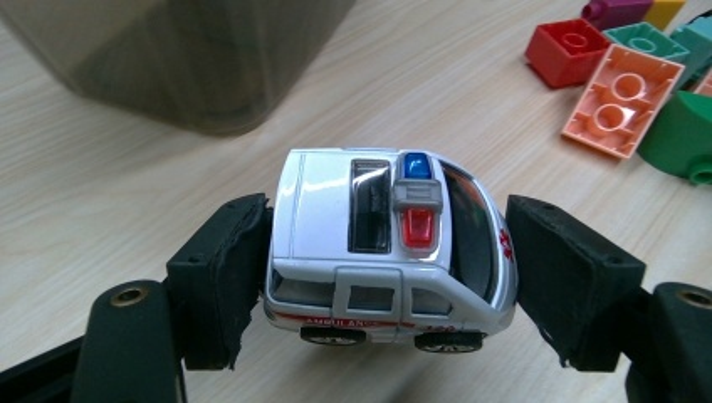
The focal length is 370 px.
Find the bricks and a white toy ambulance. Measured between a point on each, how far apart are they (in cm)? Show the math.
Bricks: pixel (625, 84), depth: about 17.7 cm
White toy ambulance: pixel (387, 252), depth: about 7.4 cm
Gap in the image plane: about 14.2 cm
Depth gap = 17.7 - 7.4 = 10.3 cm
Distance = sqrt(gap in the image plane^2 + depth gap^2) = sqrt(14.2^2 + 10.3^2) = 17.5 cm
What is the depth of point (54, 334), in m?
0.129
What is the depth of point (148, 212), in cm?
15.7
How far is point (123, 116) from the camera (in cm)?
19.0
